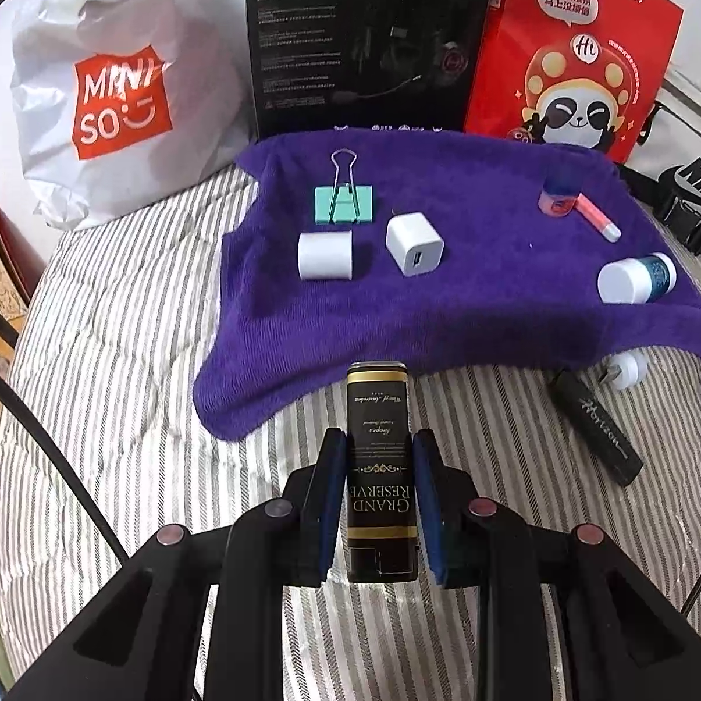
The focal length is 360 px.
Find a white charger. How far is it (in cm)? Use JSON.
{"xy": [413, 244], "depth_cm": 20.3}
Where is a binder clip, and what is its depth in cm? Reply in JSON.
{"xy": [344, 200], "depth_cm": 23.9}
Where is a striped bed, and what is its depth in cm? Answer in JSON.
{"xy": [122, 352], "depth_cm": 19.1}
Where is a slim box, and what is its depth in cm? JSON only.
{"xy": [380, 457], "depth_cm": 11.5}
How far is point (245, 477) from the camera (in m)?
0.160
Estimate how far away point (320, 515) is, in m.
0.078
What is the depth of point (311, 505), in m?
0.081
